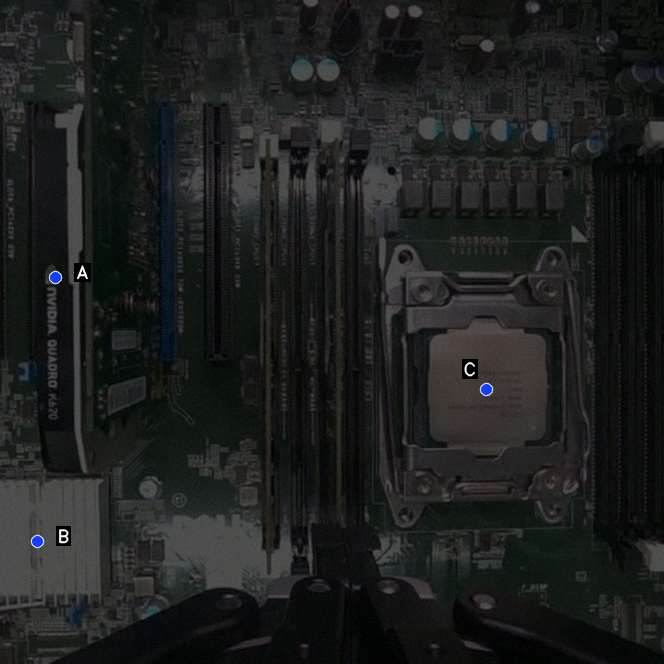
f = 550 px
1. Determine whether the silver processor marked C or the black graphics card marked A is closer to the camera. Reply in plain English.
The black graphics card is in front.
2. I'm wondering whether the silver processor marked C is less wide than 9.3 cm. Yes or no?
yes
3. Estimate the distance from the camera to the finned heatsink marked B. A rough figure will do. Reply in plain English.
Depth: 19 cm.
